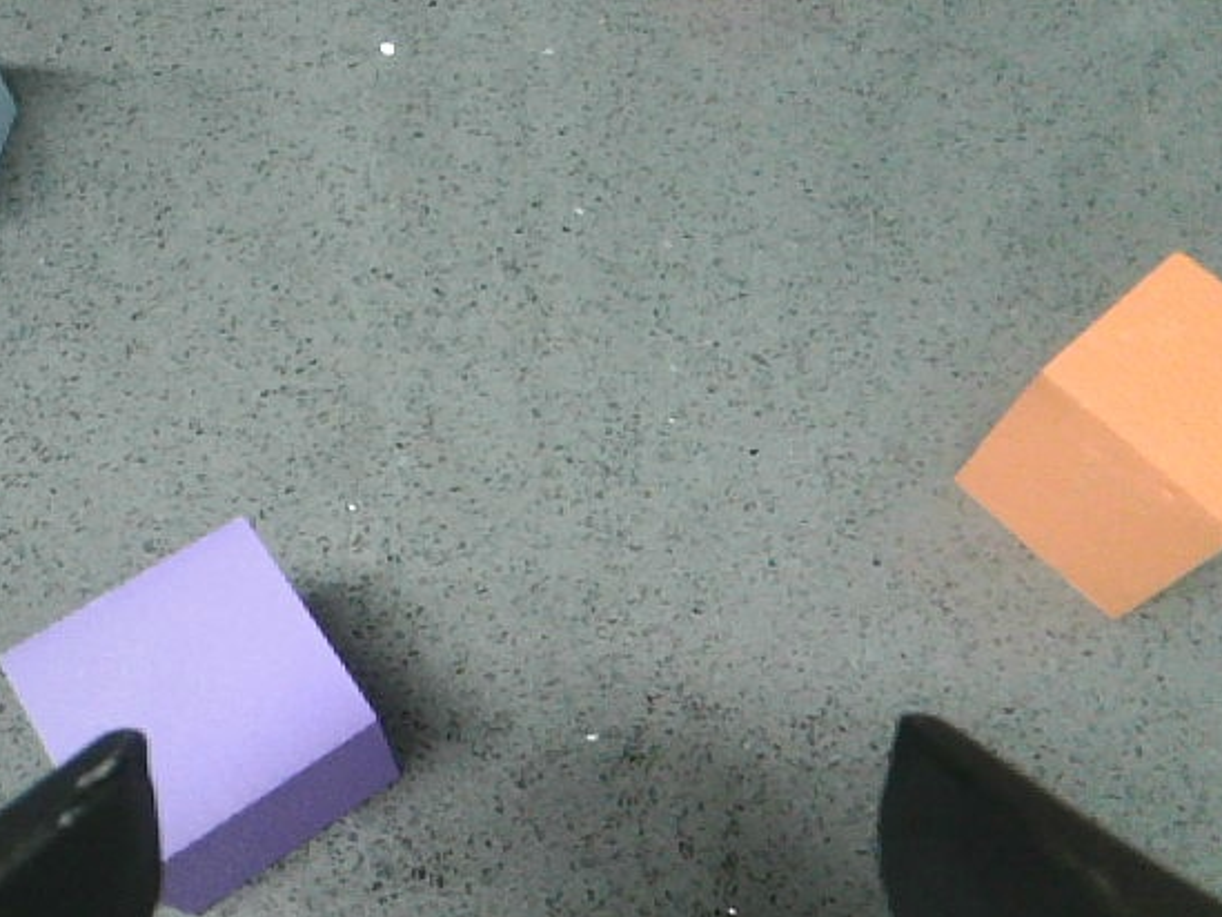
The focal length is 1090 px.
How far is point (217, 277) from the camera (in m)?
0.356
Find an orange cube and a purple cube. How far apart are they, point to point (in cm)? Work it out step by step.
Orange cube: pixel (1109, 470), depth ≈ 28.0 cm
Purple cube: pixel (203, 655), depth ≈ 24.2 cm
Gap in the image plane ≈ 22.3 cm
Depth gap = 28.0 − 24.2 = 3.8 cm
Total distance = √(gap in the image plane² + depth gap²) = √(22.3² + 3.8²) = 22.6 cm
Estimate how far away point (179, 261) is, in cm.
35.8
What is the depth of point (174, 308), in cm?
35.0
